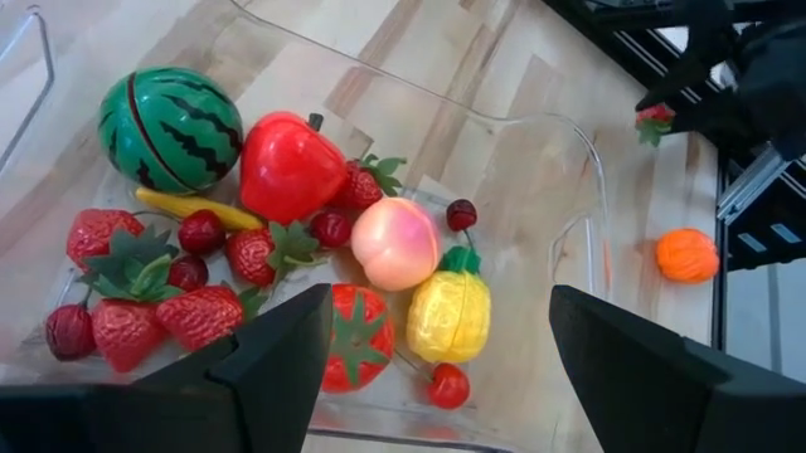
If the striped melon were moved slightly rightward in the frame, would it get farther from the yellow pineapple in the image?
No.
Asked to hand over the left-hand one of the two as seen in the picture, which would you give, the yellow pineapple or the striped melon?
The striped melon.
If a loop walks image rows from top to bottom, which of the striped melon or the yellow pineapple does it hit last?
The yellow pineapple.
